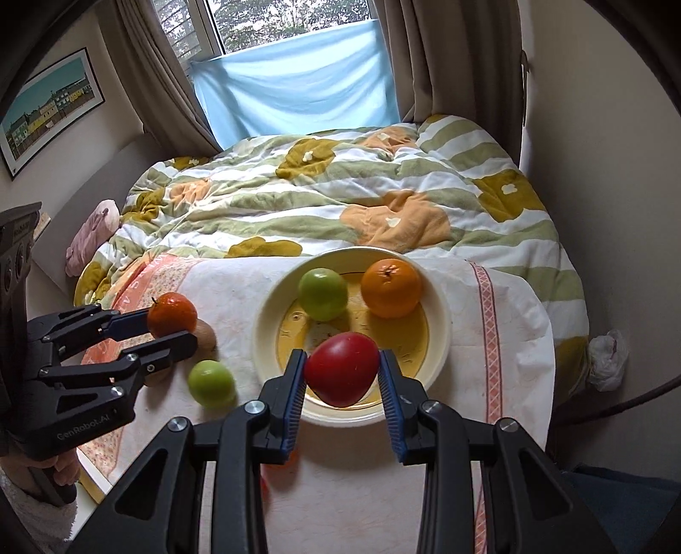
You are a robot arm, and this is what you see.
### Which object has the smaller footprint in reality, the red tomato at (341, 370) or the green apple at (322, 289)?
red tomato

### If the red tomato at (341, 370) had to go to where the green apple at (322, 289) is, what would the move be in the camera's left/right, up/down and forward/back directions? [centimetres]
left by 1.8; up by 3.3; forward by 15.1

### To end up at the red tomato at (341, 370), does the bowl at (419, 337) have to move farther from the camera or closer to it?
closer

